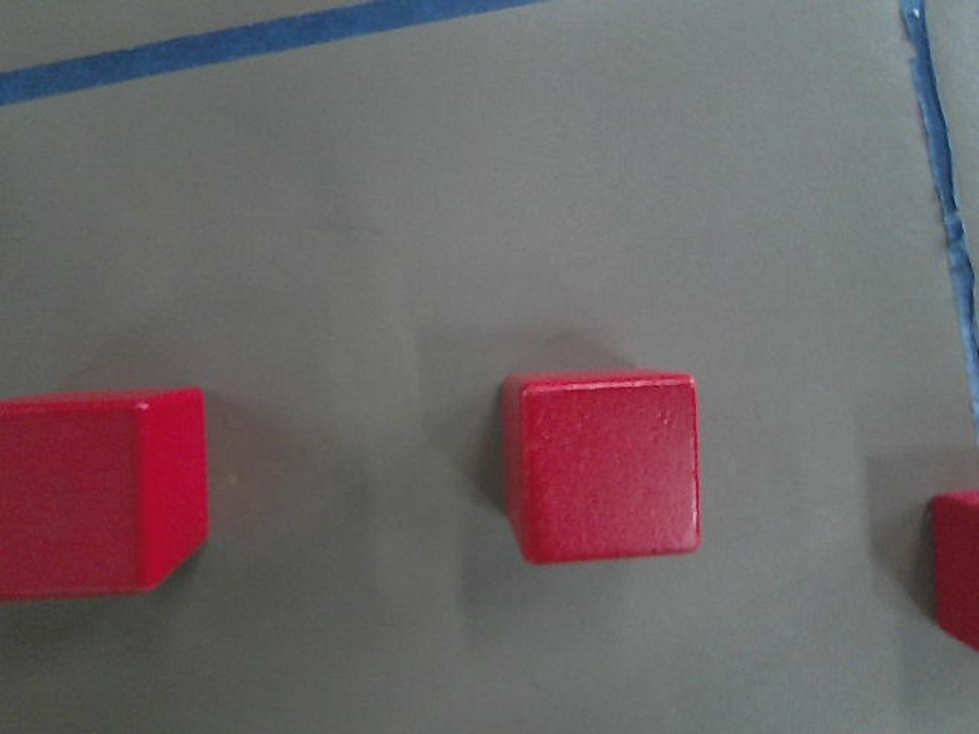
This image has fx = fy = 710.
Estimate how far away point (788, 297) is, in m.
0.249
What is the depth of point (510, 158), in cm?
23.8
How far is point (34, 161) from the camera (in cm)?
22.5
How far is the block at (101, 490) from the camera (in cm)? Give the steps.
Actual size ≈ 5.2 cm
Edge pixels: (98, 392), (105, 593)
Size in the image = √((105 - 98)² + (593 - 392)²) = 201 px
Depth = focal length · actual size / size in the image = 710 · 5.2 / 201 = 18.4 cm
